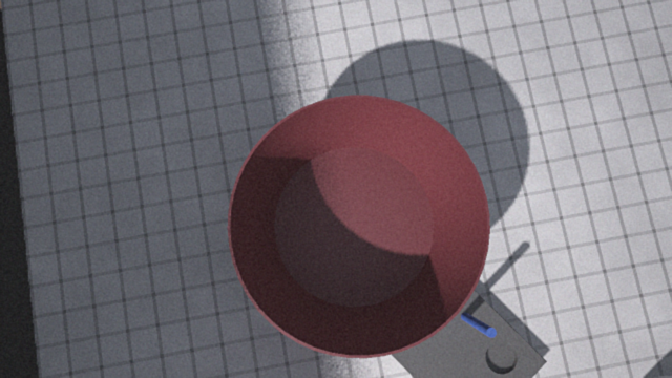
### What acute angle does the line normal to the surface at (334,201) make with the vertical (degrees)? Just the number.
0

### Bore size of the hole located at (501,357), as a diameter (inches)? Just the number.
0.9

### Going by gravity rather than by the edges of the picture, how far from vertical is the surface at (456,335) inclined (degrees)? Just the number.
90

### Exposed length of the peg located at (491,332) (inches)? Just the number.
2.0

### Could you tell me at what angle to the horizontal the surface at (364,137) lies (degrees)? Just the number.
72

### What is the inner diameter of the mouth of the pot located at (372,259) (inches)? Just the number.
5.8

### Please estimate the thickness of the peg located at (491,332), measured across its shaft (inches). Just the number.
0.2

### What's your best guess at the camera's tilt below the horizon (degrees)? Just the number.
83

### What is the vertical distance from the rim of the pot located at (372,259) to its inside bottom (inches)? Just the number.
2.5

